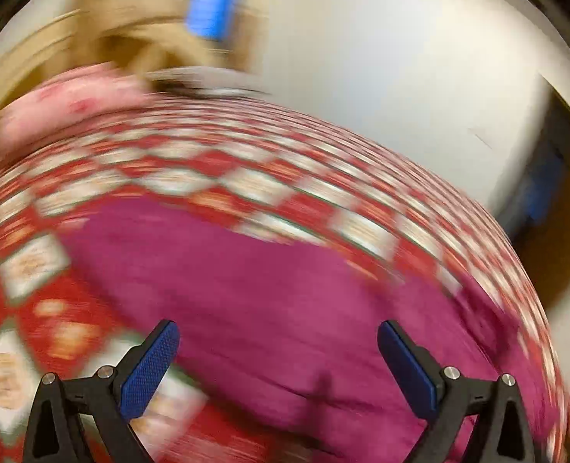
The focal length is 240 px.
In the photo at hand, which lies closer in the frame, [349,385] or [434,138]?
[349,385]

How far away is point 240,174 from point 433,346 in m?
0.38

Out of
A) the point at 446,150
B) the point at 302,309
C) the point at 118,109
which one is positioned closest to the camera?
the point at 302,309

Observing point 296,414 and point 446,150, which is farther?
point 446,150

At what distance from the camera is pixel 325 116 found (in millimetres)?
1757

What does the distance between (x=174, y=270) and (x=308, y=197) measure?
0.852 feet

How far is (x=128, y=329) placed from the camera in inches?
5.88

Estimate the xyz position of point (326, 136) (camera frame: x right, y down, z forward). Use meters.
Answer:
(0.167, -0.384, 0.897)

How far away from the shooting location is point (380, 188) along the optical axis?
553mm

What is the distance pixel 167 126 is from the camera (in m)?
0.57

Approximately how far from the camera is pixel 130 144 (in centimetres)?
43.0

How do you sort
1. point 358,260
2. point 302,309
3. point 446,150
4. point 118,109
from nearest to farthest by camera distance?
point 302,309 → point 358,260 → point 118,109 → point 446,150

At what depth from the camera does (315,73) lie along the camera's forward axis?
1.60 metres

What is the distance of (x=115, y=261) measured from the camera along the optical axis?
0.18m

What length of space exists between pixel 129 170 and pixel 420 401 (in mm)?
453

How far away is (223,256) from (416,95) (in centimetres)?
191.0

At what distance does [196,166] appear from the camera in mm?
396

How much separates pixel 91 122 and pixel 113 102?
0.293 ft

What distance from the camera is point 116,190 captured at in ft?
0.95

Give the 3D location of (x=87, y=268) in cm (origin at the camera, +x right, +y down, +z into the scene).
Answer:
(-18.5, 3.0, 16.6)

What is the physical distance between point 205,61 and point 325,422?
1624mm

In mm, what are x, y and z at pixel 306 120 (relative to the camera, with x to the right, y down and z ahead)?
(110, -566, 1122)

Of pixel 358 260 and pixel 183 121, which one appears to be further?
pixel 183 121
